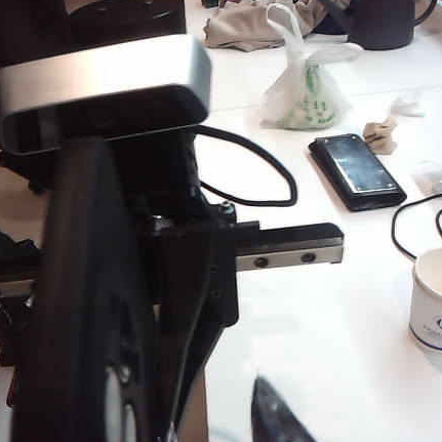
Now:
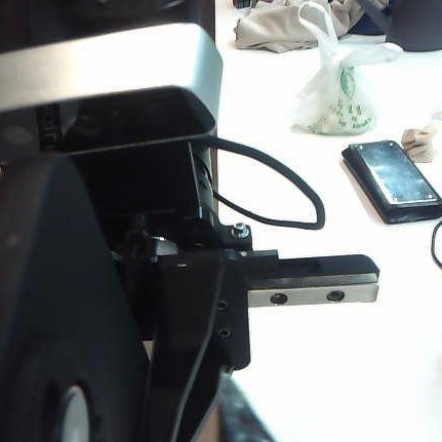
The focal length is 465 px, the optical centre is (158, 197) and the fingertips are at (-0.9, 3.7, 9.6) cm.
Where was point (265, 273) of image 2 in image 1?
[249, 241]
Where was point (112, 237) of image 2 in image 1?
[128, 208]
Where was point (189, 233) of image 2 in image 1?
[183, 210]
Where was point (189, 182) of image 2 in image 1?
[181, 166]
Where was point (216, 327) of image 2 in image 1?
[210, 288]
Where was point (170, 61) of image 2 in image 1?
[171, 64]
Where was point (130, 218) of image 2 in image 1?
[133, 200]
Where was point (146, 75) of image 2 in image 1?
[151, 76]
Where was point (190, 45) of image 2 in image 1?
[186, 51]
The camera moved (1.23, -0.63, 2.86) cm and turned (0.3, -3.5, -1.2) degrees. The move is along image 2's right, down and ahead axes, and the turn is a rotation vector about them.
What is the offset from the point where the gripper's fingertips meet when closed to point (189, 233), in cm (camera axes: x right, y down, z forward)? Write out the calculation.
Match in image 1: (183, 210)
Lens distortion: small
Corrected for the turn = (183, 210) rotated by (-0.3, 3.5, 1.2) degrees = (211, 213)
Shift in x = 211 - 189 = 22 px
Pixels from centre = 211 - 158 = 53 px
Depth = (focal length · move right - pixels from centre · move ahead) / shift = (465 · 1.23 - 53 · 2.86) / 22 = (571.95 - 151.58) / 22 = 420.37 / 22 = 19.1 cm
Right of the camera = (x - centre x) · depth / focal length = (189 - 158) · 19.1 / 465 = 1.3 cm
Down from the camera = (y - centre y) · depth / focal length = (233 - 197) · 19.1 / 465 = 1.5 cm
From the fingertips = (right, down, depth) - fingertips = (1.3, 1.5, 19.1) - (-0.9, 3.7, 9.6) = (2.2, -2.2, 9.5) cm
Between the fingers? no
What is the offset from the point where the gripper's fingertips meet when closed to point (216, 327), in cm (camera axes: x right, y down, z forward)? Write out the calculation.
Match in image 1: (210, 288)
Lens distortion: small
Corrected for the turn = (210, 288) rotated by (-0.3, 3.5, 1.2) degrees = (237, 293)
Shift in y = 293 - 327 = -34 px
Pixels from centre = 293 - 197 = 96 px
Depth = (focal length · move down - pixels from centre · move ahead) / shift = (465 · (-0.63) - 96 · 2.86) / (-34) = (-292.95 - 274.56) / (-34) = -567.51 / (-34) = 16.7 cm
Right of the camera = (x - centre x) · depth / focal length = (216 - 158) · 16.7 / 465 = 2.1 cm
Down from the camera = (y - centre y) · depth / focal length = (327 - 197) · 16.7 / 465 = 4.7 cm
From the fingertips = (right, down, depth) - fingertips = (2.1, 4.7, 16.7) - (-0.9, 3.7, 9.6) = (3.0, 1.0, 7.1) cm
Between the fingers? no
